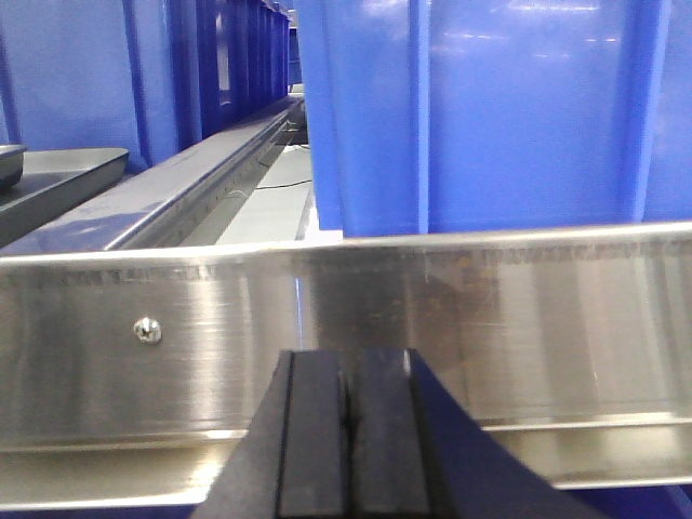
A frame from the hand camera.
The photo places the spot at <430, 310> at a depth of 0.195 m.
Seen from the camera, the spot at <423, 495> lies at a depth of 0.073 m.
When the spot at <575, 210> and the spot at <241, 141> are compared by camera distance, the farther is the spot at <241, 141>.
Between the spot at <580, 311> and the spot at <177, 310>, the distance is 0.144 m.
